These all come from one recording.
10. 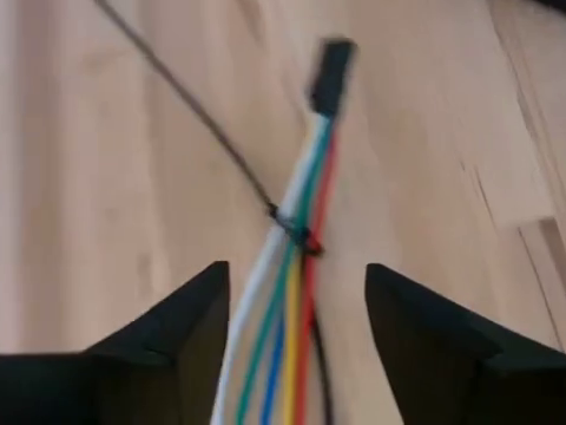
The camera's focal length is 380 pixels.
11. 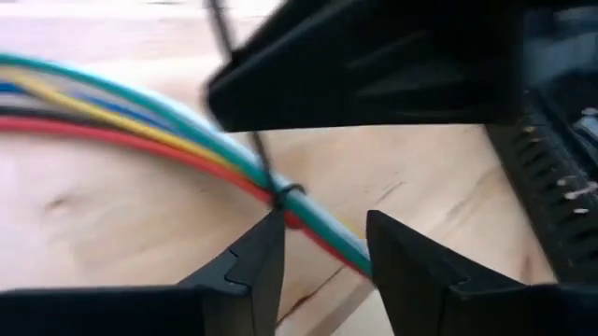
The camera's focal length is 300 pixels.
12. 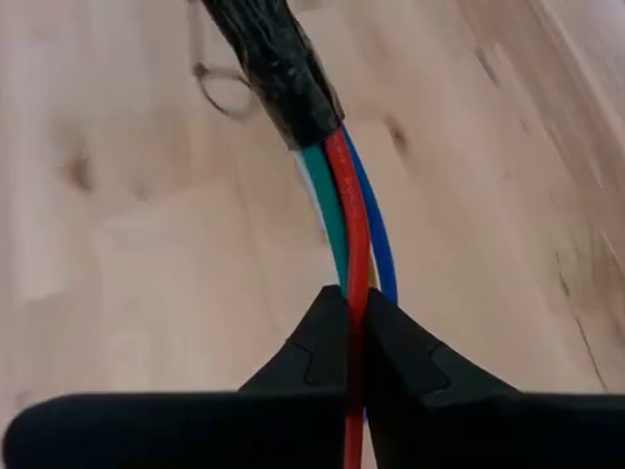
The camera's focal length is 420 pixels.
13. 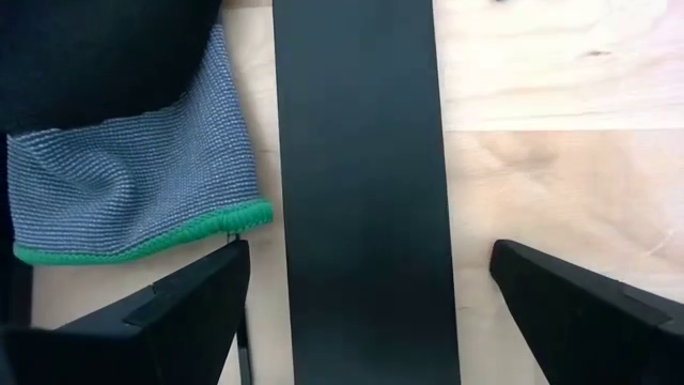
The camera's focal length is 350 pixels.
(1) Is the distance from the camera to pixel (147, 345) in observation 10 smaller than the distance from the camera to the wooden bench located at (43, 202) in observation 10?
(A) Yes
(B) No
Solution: (A)
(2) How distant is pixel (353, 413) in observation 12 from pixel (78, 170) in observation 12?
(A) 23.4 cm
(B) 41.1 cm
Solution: (A)
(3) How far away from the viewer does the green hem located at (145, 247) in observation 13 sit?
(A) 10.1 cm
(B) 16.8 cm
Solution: (A)
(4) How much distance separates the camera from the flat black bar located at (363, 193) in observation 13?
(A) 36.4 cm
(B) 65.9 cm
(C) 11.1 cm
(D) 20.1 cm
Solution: (C)
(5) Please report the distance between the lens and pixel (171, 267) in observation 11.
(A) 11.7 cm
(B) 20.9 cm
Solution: (A)
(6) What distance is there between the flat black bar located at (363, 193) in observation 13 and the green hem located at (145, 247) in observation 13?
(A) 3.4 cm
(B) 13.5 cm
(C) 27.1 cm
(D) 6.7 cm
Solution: (D)
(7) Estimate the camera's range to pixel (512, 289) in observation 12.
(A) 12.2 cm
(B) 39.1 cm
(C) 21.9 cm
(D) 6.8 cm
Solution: (C)
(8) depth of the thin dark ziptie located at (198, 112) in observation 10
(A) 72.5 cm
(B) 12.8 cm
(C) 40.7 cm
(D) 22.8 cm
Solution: (D)
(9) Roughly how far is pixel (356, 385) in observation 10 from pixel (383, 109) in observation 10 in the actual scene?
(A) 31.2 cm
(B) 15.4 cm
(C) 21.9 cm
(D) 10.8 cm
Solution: (B)
